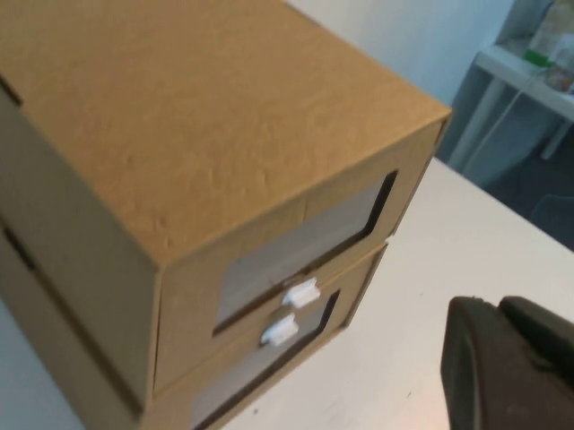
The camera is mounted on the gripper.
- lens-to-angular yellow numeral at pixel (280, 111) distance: angular yellow numeral not visible
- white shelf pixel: (527, 74)
